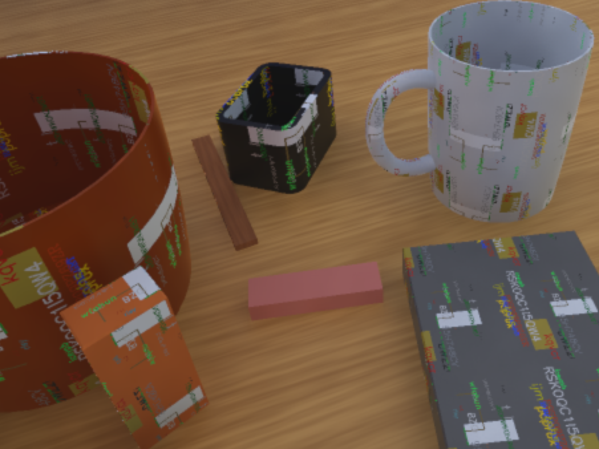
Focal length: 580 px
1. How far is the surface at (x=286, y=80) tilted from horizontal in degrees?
90°.
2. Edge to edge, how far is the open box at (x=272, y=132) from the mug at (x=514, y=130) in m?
0.044 m.
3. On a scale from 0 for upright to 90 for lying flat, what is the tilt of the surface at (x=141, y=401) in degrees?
0°.
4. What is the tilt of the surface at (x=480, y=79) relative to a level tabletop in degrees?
90°.
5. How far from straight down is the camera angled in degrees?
46°.
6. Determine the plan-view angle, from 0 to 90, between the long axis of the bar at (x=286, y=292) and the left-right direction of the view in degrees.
4°.
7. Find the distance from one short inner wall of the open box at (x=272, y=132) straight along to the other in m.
0.065 m.
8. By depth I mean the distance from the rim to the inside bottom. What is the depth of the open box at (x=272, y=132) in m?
0.043 m.
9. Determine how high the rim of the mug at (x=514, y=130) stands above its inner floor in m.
0.097 m.
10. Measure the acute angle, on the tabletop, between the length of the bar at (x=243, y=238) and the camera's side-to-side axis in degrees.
70°.
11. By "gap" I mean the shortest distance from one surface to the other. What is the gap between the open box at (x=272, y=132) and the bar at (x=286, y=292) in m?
0.074 m.
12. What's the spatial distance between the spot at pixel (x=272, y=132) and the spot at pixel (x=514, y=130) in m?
0.134 m.
